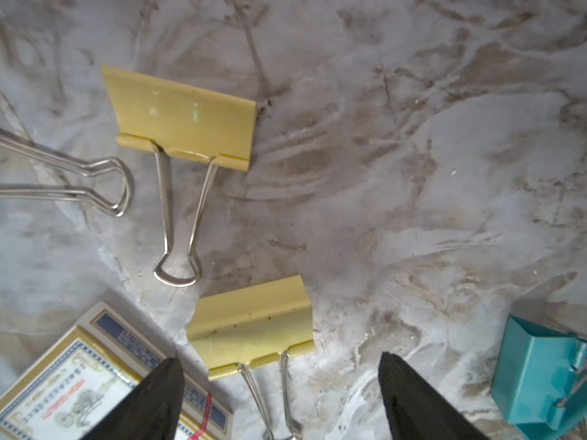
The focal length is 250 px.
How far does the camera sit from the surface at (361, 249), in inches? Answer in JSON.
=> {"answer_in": 4.9}
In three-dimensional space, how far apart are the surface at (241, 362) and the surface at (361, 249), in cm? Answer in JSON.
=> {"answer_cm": 7.6}
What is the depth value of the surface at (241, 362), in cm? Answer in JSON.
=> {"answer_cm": 11.0}
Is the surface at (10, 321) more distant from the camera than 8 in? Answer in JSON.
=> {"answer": false}
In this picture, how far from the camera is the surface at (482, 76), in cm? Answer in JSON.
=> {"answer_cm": 11.7}
